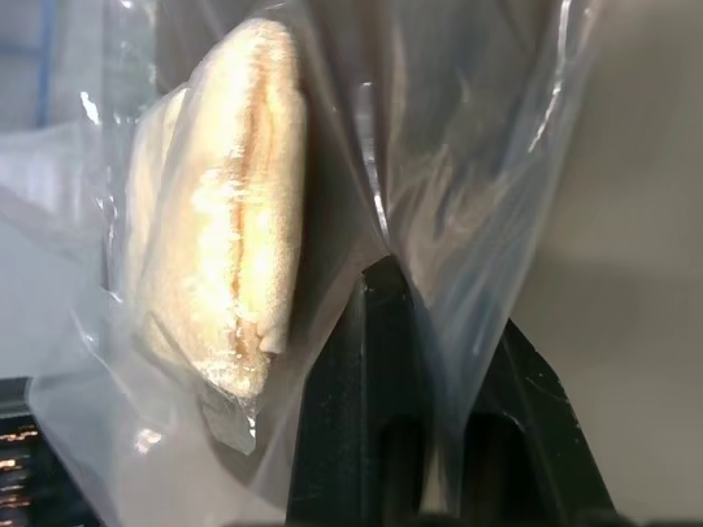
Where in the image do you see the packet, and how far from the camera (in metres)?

(233, 223), 0.108 meters

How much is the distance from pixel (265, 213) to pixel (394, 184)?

0.027 meters

